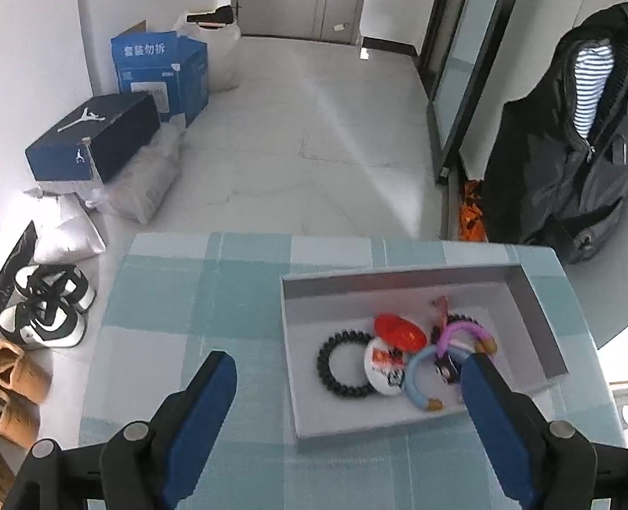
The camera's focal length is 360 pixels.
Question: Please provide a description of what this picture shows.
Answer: A two-fingered gripper is positioned over a checkered cloth bearing an open, shallow box of bands and small trinkets, with shoes, boxes and bags along the left side of a tiled floor and a dark garment hanging on the right.

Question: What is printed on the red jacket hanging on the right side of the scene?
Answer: The garment hanging on the right is black rather than red.

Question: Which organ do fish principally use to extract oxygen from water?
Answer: Fish principally use their gills to extract oxygen from water.

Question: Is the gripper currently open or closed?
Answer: It is open.

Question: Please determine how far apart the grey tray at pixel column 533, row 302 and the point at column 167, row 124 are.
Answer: Just about 110.6cm.

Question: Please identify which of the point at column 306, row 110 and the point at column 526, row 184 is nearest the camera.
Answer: That's the point at column 526, row 184.

